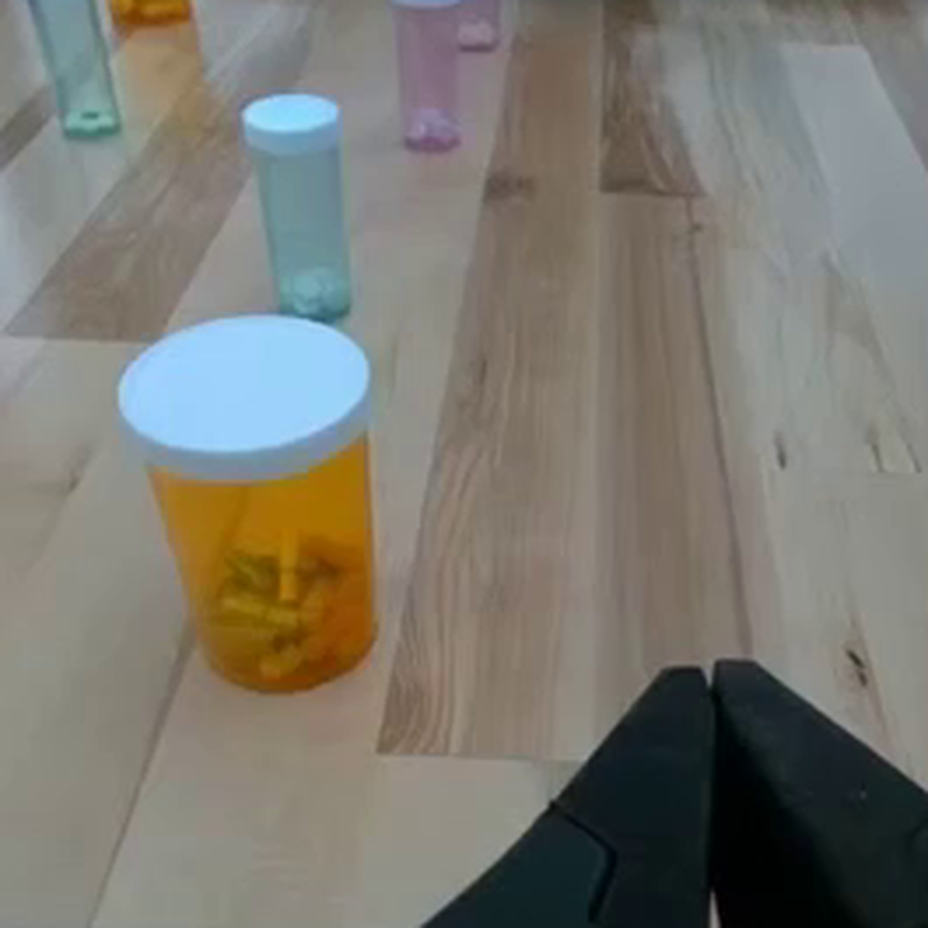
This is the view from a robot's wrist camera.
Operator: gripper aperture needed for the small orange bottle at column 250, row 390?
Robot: 3.8 cm.
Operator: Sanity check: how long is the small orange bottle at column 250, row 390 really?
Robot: 7.5 cm.
